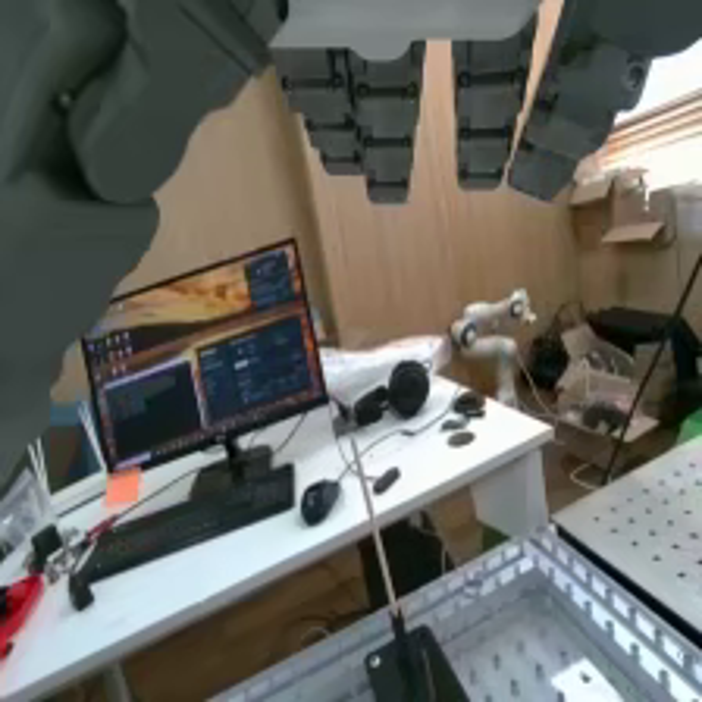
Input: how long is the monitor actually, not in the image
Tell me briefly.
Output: About 539 mm.
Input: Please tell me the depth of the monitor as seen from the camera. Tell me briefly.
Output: Estimated at 1043 mm.
